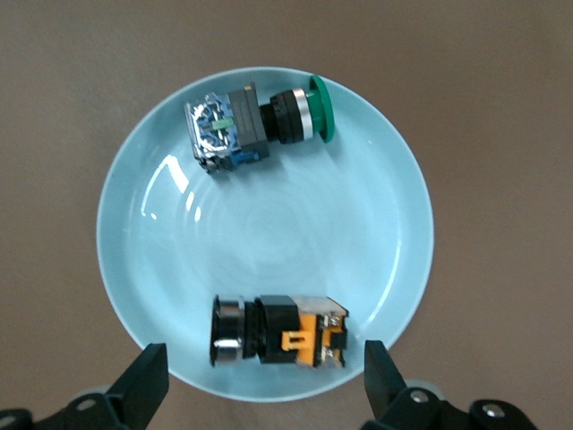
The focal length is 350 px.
Input: Sighting down the gripper, is the light blue plate at column 329, row 219 within 5 centimeters of that line? Reply YES or NO.
Output: NO
Input: The light blue plate at column 329, row 219 — how far ahead of the fingertips along the approach axis? In centimeters, please.
Output: Approx. 5 centimeters
